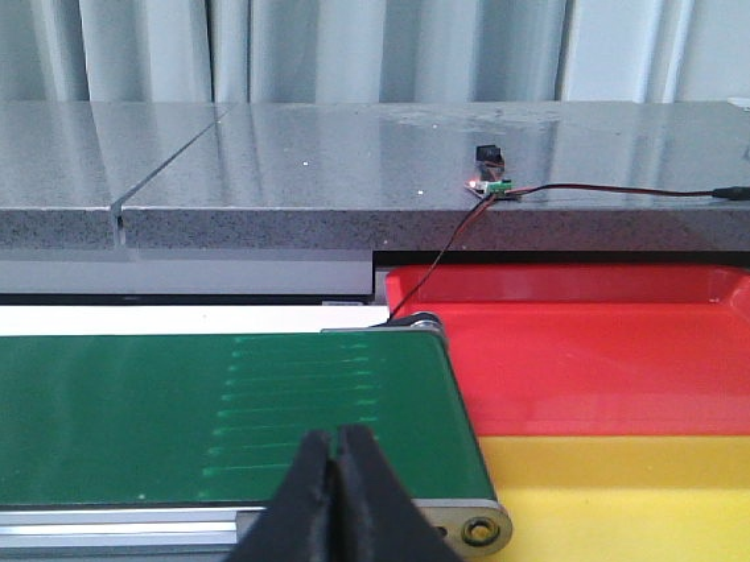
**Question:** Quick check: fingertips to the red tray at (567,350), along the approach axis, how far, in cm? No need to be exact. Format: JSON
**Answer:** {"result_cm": 38}

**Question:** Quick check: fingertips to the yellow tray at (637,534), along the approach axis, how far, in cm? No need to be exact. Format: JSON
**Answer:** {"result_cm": 18}

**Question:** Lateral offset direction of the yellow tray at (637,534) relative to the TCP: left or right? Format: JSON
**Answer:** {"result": "right"}

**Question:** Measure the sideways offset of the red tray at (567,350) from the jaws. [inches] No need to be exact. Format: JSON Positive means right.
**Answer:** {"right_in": 7}

